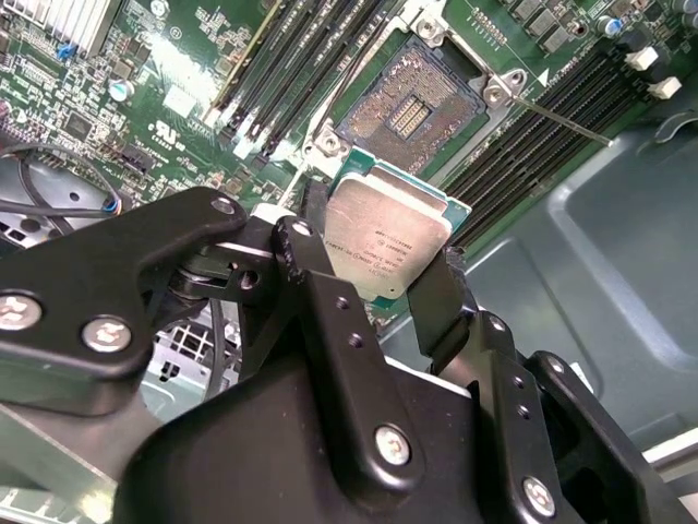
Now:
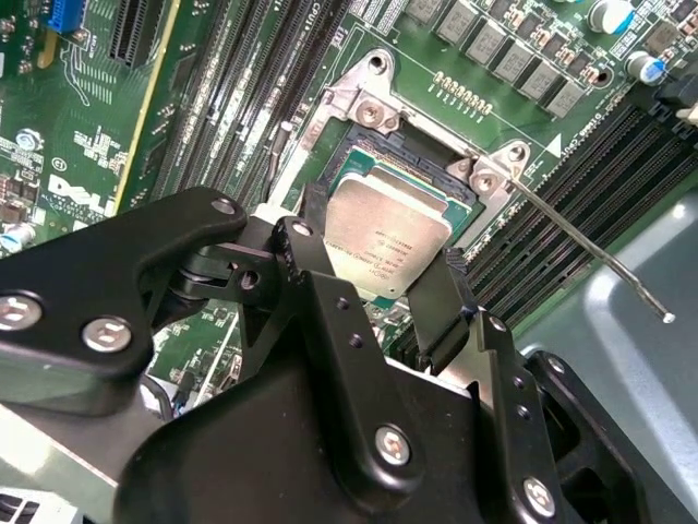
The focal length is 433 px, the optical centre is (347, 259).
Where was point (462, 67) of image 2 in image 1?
[493, 5]
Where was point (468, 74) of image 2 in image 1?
[495, 12]
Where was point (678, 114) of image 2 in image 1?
[625, 58]
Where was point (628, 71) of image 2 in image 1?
[597, 28]
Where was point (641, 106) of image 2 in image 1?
[603, 51]
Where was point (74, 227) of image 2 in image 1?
[169, 91]
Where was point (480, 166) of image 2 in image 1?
[492, 82]
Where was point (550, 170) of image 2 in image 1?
[537, 96]
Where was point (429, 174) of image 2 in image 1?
[456, 84]
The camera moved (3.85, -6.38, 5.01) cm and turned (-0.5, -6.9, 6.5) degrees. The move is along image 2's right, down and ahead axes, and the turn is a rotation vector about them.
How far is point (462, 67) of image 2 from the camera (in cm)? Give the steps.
Match in image 1: (493, 5)
Lens distortion: small
Without the rotation = (493, 5) rotated by (0.5, 6.9, -6.5) degrees = (522, -31)
Shift in y = -31 - 67 = -98 px
Pixels from centre = -31 - 259 = -290 px
Depth = (focal length · move down - pixels from centre · move ahead) / shift = (433 · (-6.38) - (-290) · 5.01) / (-98) = (-2762.54 - (-1452.9)) / (-98) = -1309.64 / (-98) = 13.4 cm
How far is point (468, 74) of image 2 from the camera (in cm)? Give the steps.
Match in image 1: (495, 12)
Lens distortion: small
Without the rotation = (495, 12) rotated by (0.5, 6.9, -6.5) degrees = (525, -24)
Shift in y = -24 - 74 = -98 px
Pixels from centre = -24 - 259 = -283 px
Depth = (focal length · move down - pixels from centre · move ahead) / shift = (433 · (-6.38) - (-283) · 5.01) / (-98) = (-2762.54 - (-1417.83)) / (-98) = -1344.71 / (-98) = 13.7 cm
